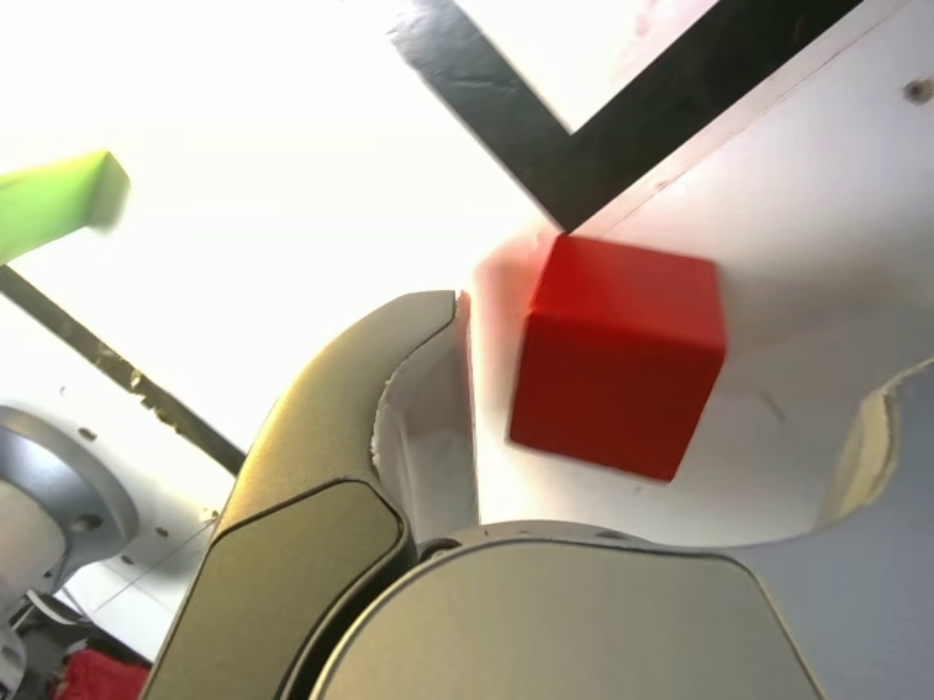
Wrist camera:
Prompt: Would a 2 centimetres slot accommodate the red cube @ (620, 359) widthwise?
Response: no

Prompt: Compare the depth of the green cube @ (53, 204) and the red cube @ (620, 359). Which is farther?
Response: the green cube

